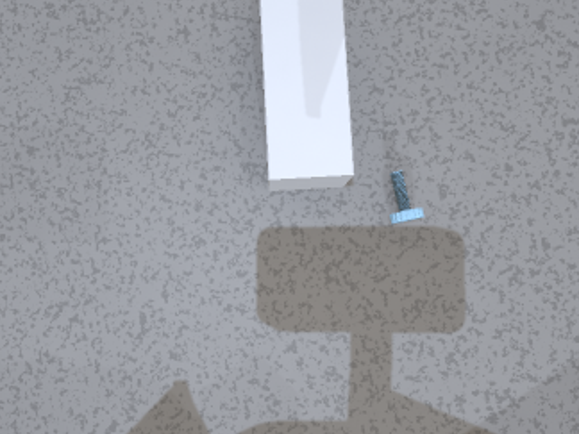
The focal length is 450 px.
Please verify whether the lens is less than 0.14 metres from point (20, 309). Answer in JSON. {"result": false}
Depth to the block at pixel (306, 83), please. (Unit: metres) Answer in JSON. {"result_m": 0.195}
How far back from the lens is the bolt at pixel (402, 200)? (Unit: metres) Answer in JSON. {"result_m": 0.213}
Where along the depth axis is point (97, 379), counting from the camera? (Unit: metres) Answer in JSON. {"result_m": 0.205}
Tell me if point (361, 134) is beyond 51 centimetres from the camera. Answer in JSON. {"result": false}
